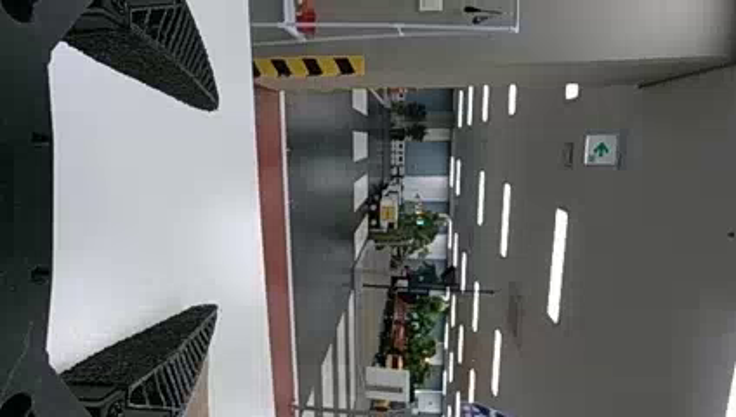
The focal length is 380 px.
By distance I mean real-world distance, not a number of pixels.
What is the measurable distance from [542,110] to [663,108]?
2.493 metres

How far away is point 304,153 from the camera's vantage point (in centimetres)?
388.9

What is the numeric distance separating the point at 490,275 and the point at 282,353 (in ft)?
19.156

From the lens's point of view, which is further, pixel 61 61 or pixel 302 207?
pixel 302 207

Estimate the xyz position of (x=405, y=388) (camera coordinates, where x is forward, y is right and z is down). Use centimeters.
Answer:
(737.8, 73.3, 357.5)

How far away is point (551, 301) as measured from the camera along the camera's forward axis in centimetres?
449.6

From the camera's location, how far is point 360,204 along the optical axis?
7.665 meters

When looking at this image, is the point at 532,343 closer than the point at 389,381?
Yes

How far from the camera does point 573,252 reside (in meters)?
3.918

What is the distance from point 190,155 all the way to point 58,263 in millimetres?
210

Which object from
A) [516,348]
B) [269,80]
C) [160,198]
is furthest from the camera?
[516,348]

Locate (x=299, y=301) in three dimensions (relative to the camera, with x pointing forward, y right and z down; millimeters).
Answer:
(3694, -674, 929)

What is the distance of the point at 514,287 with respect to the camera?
6179 mm

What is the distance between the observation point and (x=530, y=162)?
17.852 ft

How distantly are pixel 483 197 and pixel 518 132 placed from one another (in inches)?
113.98

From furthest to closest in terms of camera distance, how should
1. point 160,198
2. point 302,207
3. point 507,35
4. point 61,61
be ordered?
point 302,207, point 507,35, point 160,198, point 61,61

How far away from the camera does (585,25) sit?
77.12 inches

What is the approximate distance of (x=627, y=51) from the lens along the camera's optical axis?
1.951 meters

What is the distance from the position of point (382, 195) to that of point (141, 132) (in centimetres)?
970.9

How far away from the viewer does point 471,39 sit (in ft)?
6.738

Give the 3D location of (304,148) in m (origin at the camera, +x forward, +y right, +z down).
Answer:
(3.890, -0.655, -0.603)

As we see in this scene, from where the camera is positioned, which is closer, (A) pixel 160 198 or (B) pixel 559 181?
(A) pixel 160 198

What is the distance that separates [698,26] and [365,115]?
6.679m
